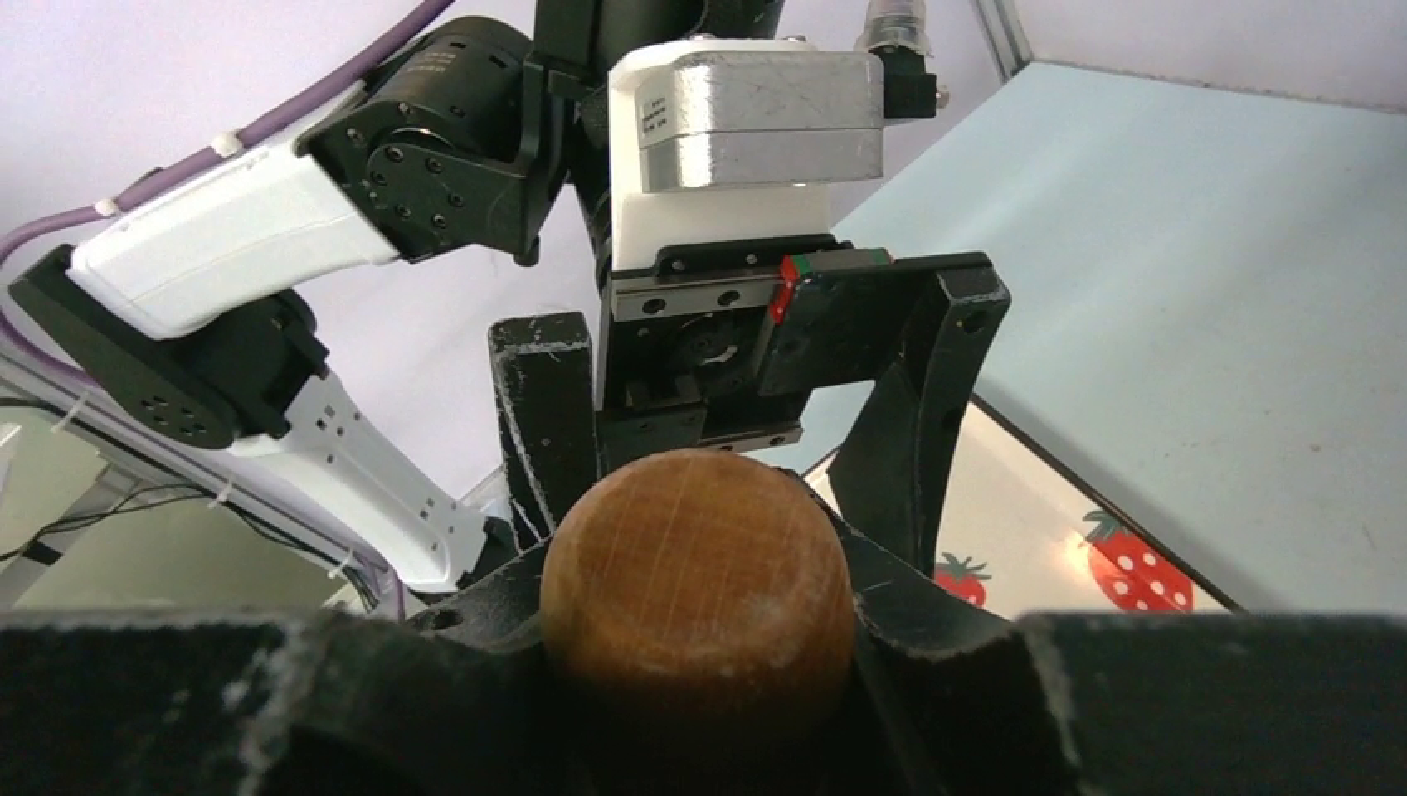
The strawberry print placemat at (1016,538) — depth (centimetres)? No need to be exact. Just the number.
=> 46
